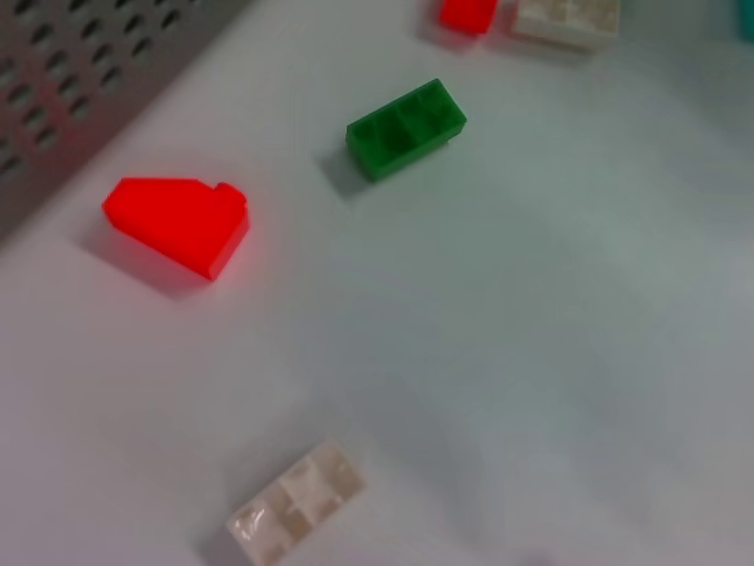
**Question:** Does nudging the red block at (194,222) on its right side, as the camera sees it, move it closer or farther, relative to the green block at (423,119)?
[A] farther [B] closer
**Answer:** [A]

**Question:** After a left-right flip of the image, is the green block at (423,119) to the right or left of the red block at (194,222)?
[A] left [B] right
**Answer:** [A]

